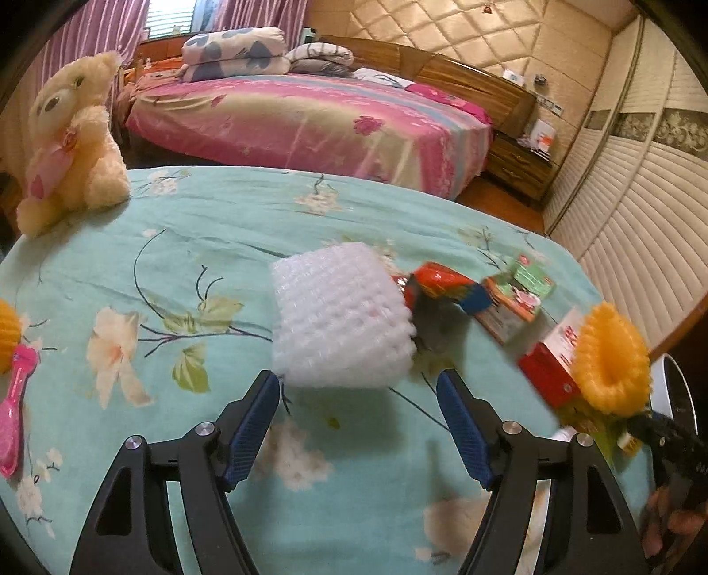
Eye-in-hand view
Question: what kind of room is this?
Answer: it looks like a bedroom, with a big bed at the back.

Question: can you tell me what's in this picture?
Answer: a gripper is over a flowery cloth with a bumpy white object, a few small boxes, a yellow ring-shaped thing and a teddy bear on it, with a bed and a wardrobe behind.

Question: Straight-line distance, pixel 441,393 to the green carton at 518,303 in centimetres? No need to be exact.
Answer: It's about 10 centimeters.

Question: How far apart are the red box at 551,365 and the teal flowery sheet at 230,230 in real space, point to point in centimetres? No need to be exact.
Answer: Just about 23 centimeters.

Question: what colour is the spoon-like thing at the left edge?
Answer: it's bright pink.

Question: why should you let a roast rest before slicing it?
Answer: resting helps the meat hold on to its juices when you cut it.

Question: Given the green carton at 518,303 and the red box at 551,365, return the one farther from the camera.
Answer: The green carton.

